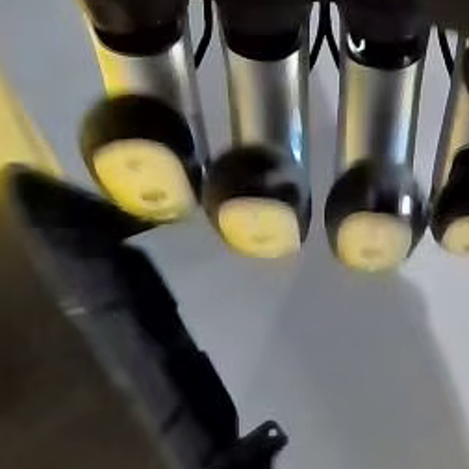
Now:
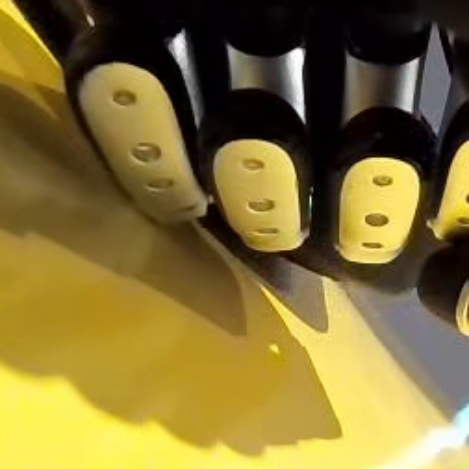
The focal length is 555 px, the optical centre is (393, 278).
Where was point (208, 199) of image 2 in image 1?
on the gripper
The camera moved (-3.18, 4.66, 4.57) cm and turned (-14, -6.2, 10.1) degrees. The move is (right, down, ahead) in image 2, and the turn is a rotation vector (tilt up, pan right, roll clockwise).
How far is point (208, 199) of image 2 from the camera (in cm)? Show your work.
Match in image 1: it moves with the camera, so can't triangulate
Estimated depth ≈ 11.3 cm
